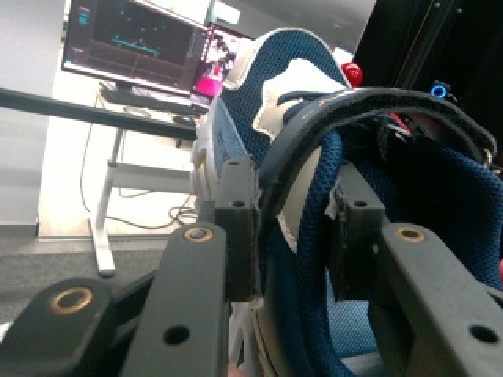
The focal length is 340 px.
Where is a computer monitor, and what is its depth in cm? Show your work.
Position in the image: (132, 43)
Edges: (66, 33), (199, 55)
Size in the image = sqrt((199 - 66)^2 + (55 - 33)^2) = 135 px
Real size: about 58.9 cm
Distance from the camera = focal length * real size / size in the image = 340 * 58.9 / 135 = 148.3 cm
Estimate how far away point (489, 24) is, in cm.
131.8
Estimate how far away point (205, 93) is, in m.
1.828
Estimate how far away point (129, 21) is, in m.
1.405
